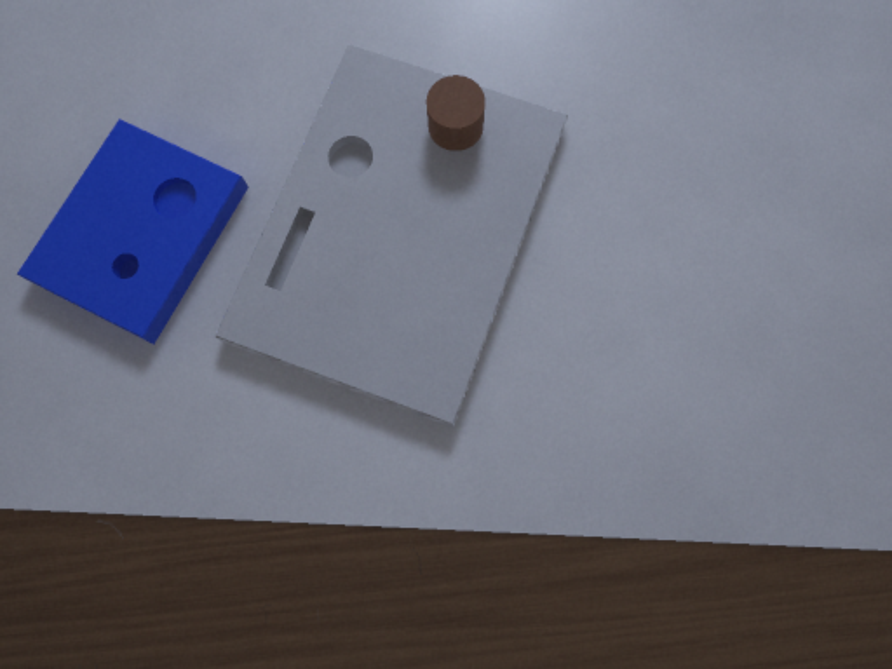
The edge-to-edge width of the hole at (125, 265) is 0.009 m.
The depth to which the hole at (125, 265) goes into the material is 0.006 m.
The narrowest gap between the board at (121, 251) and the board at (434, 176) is 0.015 m.
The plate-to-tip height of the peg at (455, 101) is 0.016 m.
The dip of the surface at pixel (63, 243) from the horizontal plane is 0°.
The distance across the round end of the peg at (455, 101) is 0.020 m.
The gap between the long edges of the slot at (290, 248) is 0.006 m.
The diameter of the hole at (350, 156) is 0.016 m.
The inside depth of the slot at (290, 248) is 0.006 m.
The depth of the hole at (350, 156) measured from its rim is 0.006 m.
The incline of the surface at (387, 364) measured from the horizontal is 0°.
